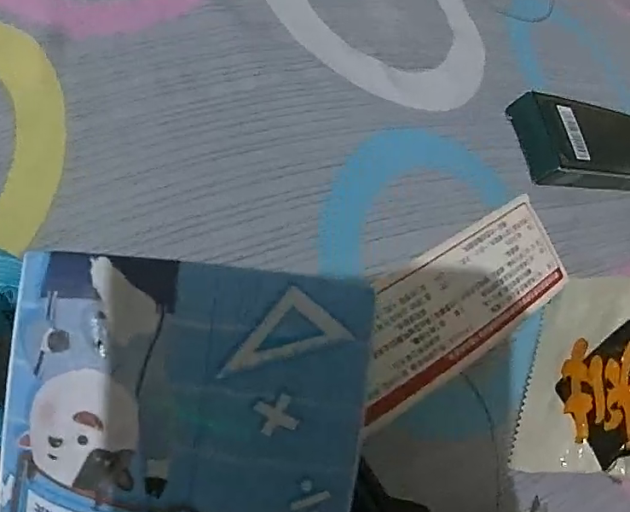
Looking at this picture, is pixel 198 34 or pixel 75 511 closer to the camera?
pixel 75 511

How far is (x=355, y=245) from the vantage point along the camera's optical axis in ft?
0.54

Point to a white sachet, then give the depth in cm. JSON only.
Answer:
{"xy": [609, 392], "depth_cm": 16.1}

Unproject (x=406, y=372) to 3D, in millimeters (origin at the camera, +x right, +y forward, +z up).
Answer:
(24, 132, -29)

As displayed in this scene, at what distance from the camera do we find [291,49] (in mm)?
180

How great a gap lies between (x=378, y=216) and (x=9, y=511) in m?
0.14

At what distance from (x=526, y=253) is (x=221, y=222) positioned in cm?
9.7

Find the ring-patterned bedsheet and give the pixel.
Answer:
(96, 87)

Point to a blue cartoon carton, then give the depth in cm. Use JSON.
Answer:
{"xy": [182, 463], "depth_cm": 7.6}

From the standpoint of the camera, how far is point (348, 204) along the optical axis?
0.17 m

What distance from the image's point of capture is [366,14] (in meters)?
0.20

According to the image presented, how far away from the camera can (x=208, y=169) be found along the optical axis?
0.15m

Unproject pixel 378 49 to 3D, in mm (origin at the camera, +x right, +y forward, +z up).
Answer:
(28, 196, 81)

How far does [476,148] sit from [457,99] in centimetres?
2.2

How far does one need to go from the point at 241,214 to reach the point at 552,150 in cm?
13.4

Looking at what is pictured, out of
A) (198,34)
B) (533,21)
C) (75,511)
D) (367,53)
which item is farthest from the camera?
(533,21)

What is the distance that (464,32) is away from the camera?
0.22 meters

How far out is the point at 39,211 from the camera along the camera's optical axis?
13.1 centimetres

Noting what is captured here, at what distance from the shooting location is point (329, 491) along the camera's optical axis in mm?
78

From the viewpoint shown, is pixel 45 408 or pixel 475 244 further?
pixel 475 244
